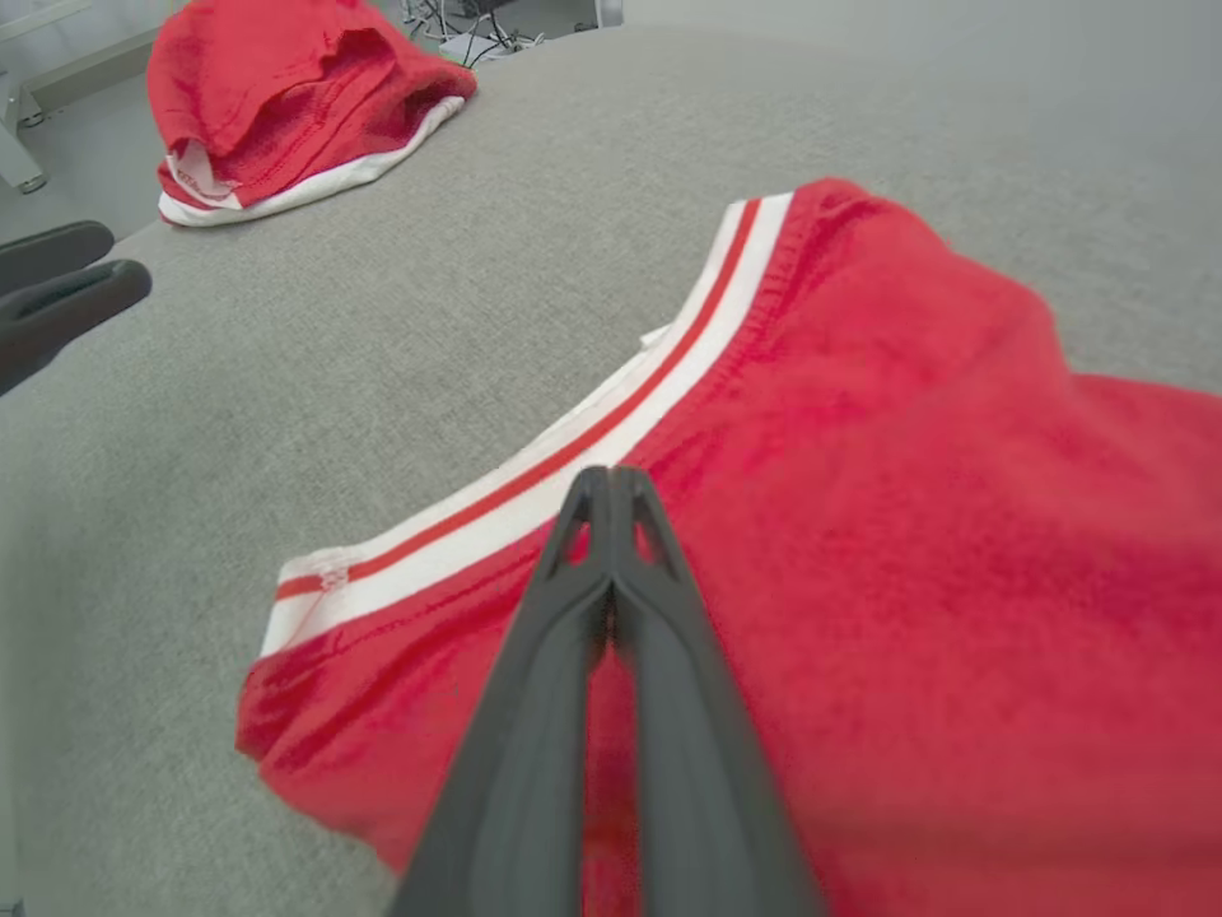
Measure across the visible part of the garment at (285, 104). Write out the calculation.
Real size ≈ 17.0 cm
Edge pixels: (155, 117), (474, 86)
Size in the image = √((474 - 155)² + (117 - 86)²) = 321 px
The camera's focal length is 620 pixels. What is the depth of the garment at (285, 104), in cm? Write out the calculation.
Depth = focal length · real size / size in the image = 620 · 17.0 / 321 = 32.8 cm
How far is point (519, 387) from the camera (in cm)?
19.3
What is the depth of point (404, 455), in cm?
18.5
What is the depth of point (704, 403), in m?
0.143
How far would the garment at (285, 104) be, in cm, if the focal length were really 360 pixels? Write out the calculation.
Depth = focal length · real size / size in the image = 360 · 17.0 / 321 = 19.1 cm
